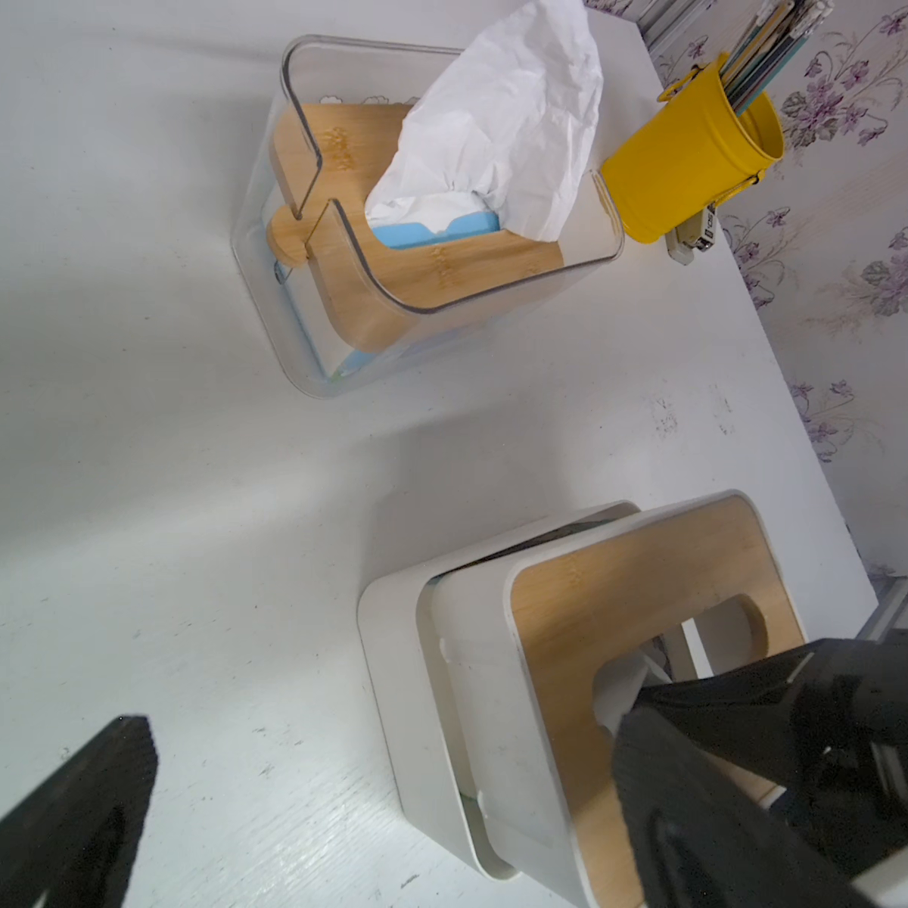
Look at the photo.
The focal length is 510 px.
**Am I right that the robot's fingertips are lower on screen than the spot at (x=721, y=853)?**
No.

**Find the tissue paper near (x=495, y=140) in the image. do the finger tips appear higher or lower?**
The finger tips are lower in the image.

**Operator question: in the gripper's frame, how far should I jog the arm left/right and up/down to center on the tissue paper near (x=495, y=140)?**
It's 57 millimeters right and 102 millimeters up in the gripper's frame.

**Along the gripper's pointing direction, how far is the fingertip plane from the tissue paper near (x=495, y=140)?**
Approx. 245 millimeters.

